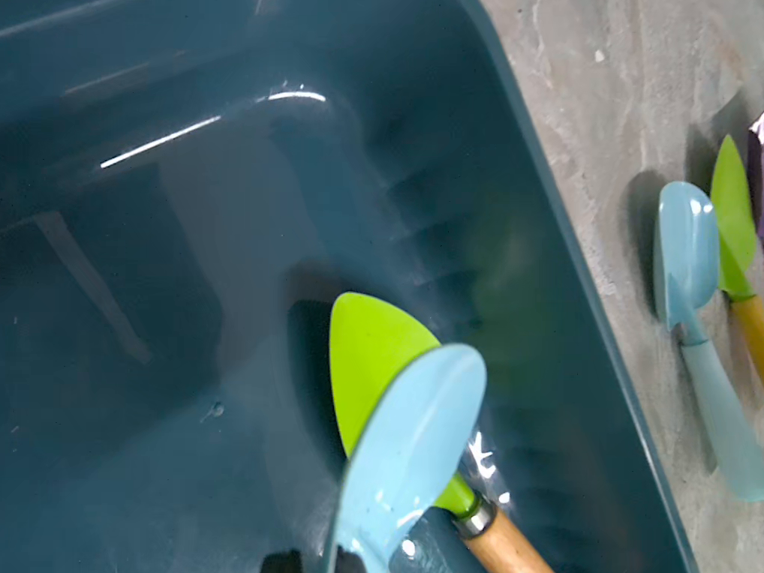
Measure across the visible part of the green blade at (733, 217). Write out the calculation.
True span ≈ 10.9 cm
Endpoints: (726, 138), (742, 299)
Span in the image = √((742 − 726)² + (299 − 138)²) = 162 px
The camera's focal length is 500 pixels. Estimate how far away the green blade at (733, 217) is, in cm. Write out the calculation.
Distance = focal length × true span / span in the image = 500 × 10.9 / 162 = 33.6 cm
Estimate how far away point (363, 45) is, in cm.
17.8
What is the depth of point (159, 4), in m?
0.118
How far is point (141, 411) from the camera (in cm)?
17.0
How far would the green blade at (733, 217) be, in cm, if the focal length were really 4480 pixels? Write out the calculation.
Distance = focal length × true span / span in the image = 4480 × 10.9 / 162 = 301.4 cm
